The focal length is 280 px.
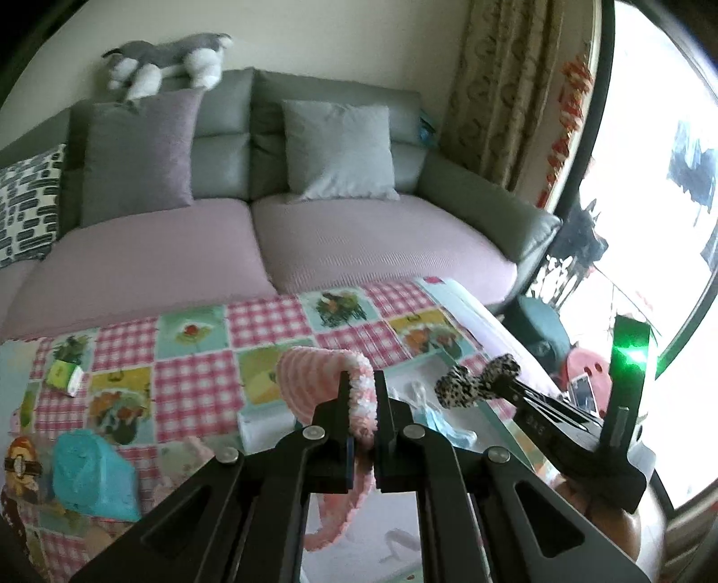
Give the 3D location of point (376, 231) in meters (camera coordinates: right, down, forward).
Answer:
(0.051, -0.210, 0.725)

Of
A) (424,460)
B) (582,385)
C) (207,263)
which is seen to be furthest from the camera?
(207,263)

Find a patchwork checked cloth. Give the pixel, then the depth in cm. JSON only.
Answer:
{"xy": [188, 381], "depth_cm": 30.6}

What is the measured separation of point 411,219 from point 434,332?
49.8cm

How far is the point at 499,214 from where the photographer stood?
2.908 feet

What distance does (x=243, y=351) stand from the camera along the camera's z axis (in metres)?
0.365

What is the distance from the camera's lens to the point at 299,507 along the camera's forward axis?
48 mm

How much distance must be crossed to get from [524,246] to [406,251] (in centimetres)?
49.2

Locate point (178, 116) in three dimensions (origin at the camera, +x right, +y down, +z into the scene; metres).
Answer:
(-0.515, -0.552, 0.517)

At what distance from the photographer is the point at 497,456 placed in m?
0.060

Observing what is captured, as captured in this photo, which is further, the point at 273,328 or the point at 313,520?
the point at 273,328

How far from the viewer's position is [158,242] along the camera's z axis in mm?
519

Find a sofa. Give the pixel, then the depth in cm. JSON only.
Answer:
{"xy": [359, 242], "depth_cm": 66.5}

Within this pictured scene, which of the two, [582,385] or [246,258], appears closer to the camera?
[582,385]

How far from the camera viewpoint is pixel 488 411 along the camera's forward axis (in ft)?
1.066

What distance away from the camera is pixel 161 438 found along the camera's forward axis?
0.239 metres

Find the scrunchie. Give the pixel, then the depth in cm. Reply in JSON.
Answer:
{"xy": [476, 381], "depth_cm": 24.2}

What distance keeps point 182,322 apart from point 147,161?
0.564 m

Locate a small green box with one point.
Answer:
(65,380)

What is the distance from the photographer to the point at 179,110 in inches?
20.07

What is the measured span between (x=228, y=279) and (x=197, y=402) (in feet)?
0.892
